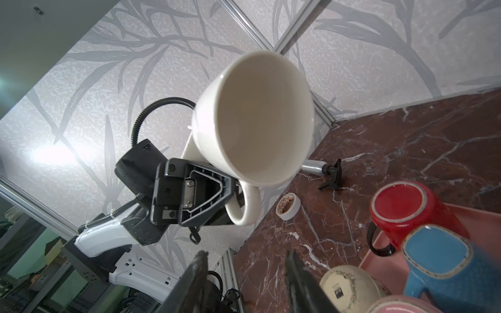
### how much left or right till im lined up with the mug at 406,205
Around 0.235 metres to the right.

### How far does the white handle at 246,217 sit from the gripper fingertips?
The gap is 0.038 metres.

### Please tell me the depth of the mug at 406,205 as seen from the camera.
About 0.252 metres.

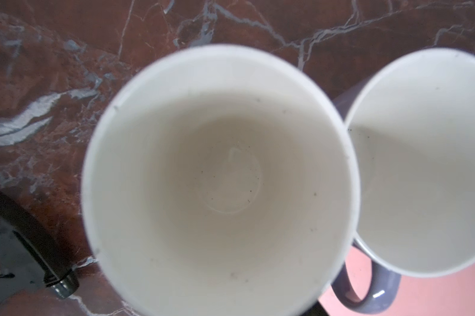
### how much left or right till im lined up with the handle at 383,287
Around 0.069 metres to the right.

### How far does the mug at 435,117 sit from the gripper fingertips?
The gap is 0.127 metres.

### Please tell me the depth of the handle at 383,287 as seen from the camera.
About 0.098 metres.

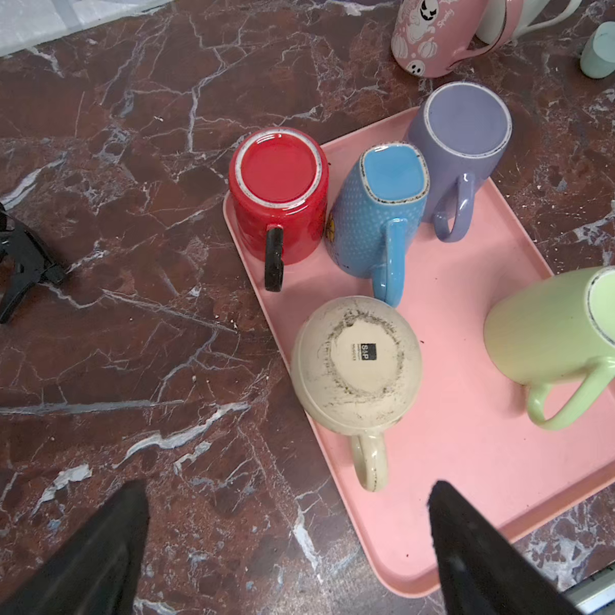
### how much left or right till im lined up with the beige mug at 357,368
Around 0.047 metres to the right.

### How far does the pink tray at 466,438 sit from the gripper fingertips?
The gap is 0.270 metres.

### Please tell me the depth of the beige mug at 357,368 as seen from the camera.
About 0.234 metres.

